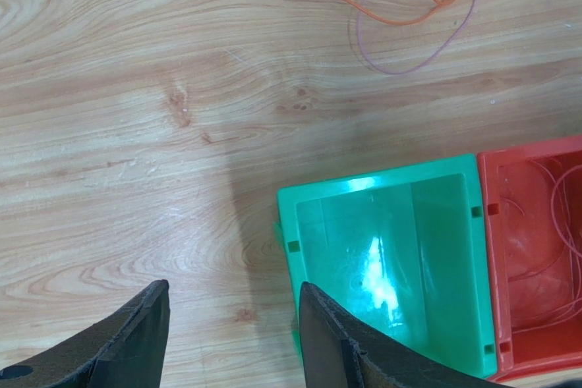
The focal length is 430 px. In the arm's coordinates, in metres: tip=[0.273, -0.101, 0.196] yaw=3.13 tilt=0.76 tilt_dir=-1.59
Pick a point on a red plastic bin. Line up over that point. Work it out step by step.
Red plastic bin: at (553, 338)
Where the gripper would land: (233, 236)
Offset right in the picture: about 0.245 m
Offset up in the picture: about -0.073 m
Picture right, in the arm's axes = (cos(yaw), sin(yaw)) = (cos(3.13), sin(3.13)) = (-1.000, 0.012)
Picture up, in the arm's axes = (-sin(yaw), cos(yaw)) = (-0.012, -1.000)
Move = offset right * picture right + offset up * picture up = 0.245 * (-1.000, 0.012) + (-0.073) * (-0.012, -1.000) = (-0.244, 0.076) m
Goal = tip + move = (0.273, -0.101) + (-0.244, 0.076) = (0.029, -0.025) m
Distance to move = sqrt((-0.244)^2 + 0.076^2) = 0.256 m
Lined up to begin with (within 0.02 m)? 0.256 >= 0.02, so no
